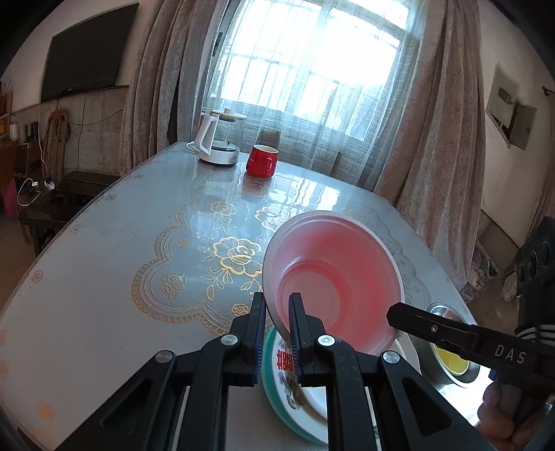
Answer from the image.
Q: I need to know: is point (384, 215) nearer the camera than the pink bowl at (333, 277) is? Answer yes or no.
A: no
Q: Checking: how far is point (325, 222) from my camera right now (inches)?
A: 6.7
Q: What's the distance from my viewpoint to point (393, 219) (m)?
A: 0.710
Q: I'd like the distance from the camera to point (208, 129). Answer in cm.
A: 52.2
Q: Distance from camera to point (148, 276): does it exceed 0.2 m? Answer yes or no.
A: yes
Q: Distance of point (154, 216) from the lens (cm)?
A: 34.2
